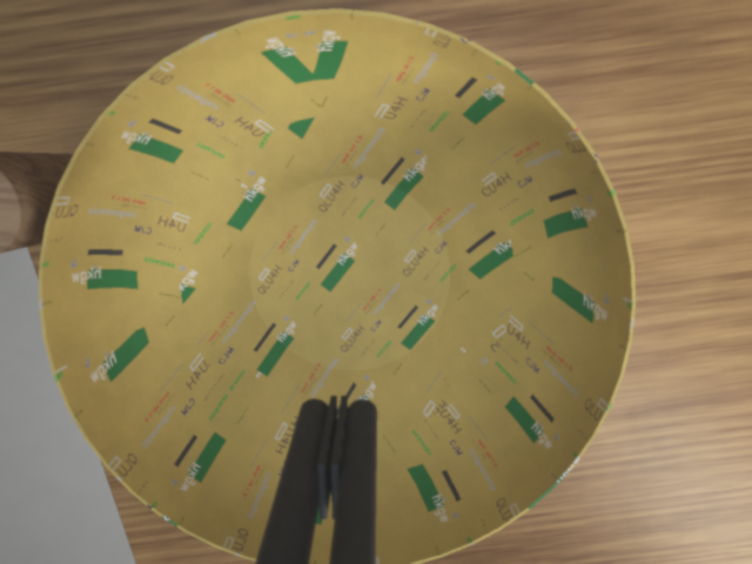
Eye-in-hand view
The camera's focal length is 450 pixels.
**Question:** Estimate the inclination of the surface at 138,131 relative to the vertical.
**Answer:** 10 degrees

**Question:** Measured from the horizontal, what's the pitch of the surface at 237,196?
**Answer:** 43 degrees

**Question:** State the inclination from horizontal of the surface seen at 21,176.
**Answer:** 90 degrees

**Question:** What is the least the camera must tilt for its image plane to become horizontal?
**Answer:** 15 degrees

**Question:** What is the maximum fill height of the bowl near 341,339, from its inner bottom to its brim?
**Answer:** 0.08m

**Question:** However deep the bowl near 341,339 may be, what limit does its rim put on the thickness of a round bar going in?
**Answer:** 0.19m

